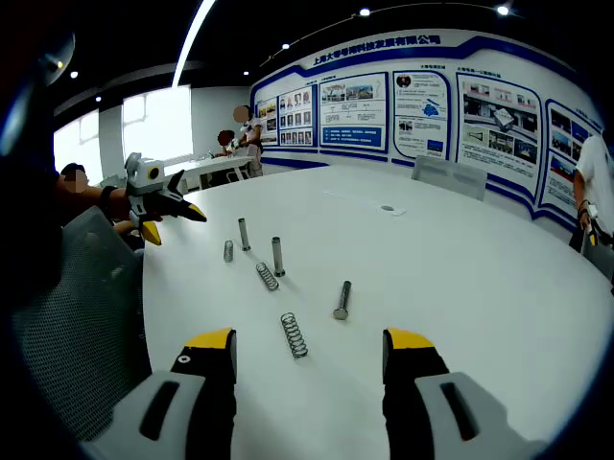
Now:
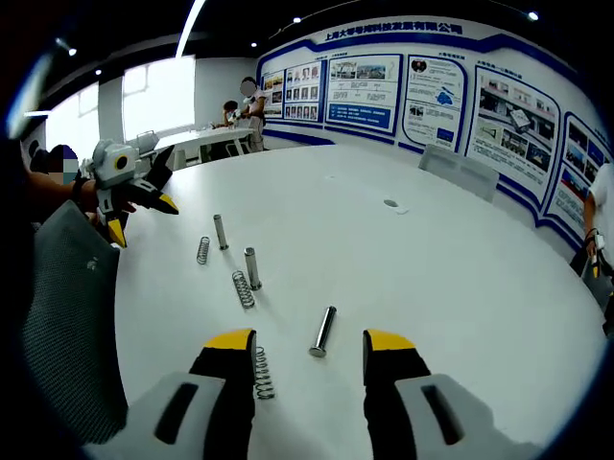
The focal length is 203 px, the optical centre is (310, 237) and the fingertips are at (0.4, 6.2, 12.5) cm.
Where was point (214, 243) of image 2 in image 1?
[237, 245]
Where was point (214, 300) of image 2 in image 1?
[239, 289]
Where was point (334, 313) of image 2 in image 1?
[350, 286]
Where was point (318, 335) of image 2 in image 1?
[340, 301]
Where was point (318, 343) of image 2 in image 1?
[341, 306]
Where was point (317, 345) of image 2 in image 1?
[339, 308]
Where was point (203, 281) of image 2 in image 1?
[229, 275]
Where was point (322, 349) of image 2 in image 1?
[345, 309]
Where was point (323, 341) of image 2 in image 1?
[345, 304]
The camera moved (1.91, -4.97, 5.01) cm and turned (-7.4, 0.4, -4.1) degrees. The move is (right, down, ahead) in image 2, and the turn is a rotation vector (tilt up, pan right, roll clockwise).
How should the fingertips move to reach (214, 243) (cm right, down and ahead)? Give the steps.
Same point in image 1: (237, 245)
Lens distortion: small
With the camera's turn undone = (237, 245) rotated by (7.4, -0.4, 4.1) degrees = (236, 213)
Parallax in y = 213 − 243 = -30 px
Pixels from centre = 213 − 237 = -24 px
Depth = (focal length × move down − pixels from centre × move ahead) ÷ parallax = (203 × (-4.97) − (-24) × 5.01) ÷ (-30) = (-1008.91 − (-120.24)) ÷ (-30) = -888.67 ÷ (-30) = 29.6 cm
Right of the camera ≈ -15.2 cm
Down from the camera ≈ 1.1 cm
From the fingertips = (right, down, depth) − fingertips = (-15.2, 1.1, 29.6) − (0.4, 6.2, 12.5) = (-15.6, -5.1, 17.1) cm
Between the fingers? no
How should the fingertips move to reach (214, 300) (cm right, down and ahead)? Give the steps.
Same point in image 1: (239, 289)
Lens distortion: too large to triangulate
Estimated depth ≈ 21.8 cm
Right of the camera ≈ -11.7 cm
Down from the camera ≈ 7.7 cm
From the fingertips = (right, down, depth) − fingertips = (-11.7, 7.7, 21.8) − (0.4, 6.2, 12.5) = (-12.1, 1.5, 9.3) cm
Between the fingers? no
